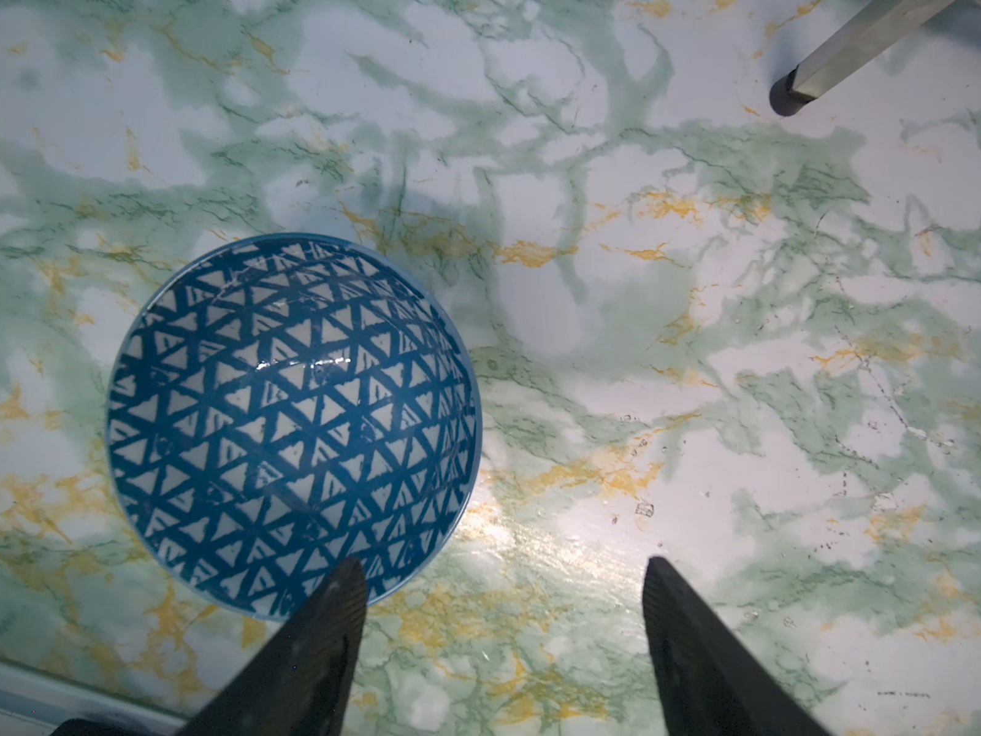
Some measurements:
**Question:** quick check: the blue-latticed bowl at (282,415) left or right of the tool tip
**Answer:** left

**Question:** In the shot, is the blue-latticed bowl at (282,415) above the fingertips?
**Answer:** yes

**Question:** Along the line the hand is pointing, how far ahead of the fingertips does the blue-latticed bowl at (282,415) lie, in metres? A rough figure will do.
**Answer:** 0.08

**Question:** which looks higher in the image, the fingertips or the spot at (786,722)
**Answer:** the fingertips

